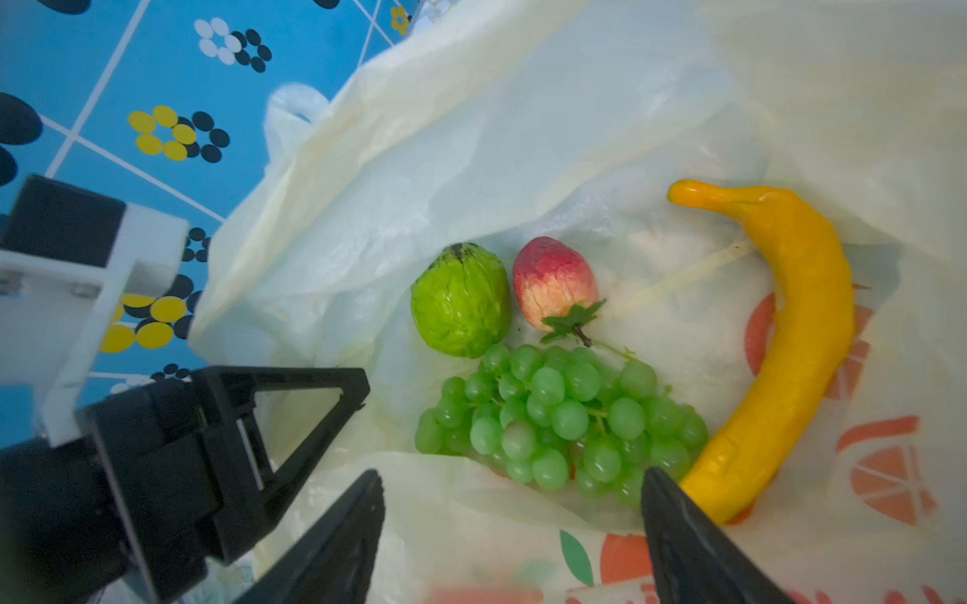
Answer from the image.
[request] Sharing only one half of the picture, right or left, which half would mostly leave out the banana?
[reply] Left.
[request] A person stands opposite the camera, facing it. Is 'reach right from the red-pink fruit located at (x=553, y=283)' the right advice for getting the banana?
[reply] No.
